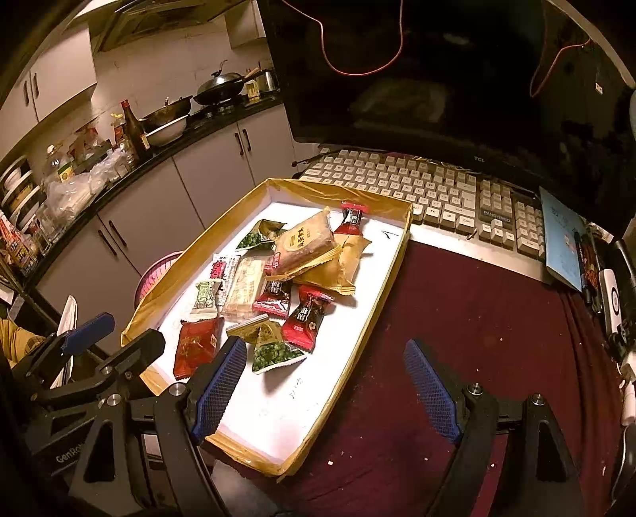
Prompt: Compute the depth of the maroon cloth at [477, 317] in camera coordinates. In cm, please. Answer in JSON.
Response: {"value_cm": 21.7}

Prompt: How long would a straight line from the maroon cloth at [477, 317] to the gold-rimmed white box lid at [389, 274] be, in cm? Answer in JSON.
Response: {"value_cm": 11.2}

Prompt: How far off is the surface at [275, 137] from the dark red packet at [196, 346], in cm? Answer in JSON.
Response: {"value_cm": 134.7}

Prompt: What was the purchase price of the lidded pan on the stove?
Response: The photo cannot show this.

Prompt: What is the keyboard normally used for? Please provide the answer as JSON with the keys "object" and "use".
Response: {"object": "keyboard", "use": "typing text and entering commands into a computer"}

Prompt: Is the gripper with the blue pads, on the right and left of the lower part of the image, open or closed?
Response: It is open.

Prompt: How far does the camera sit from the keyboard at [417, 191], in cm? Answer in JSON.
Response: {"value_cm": 32.3}

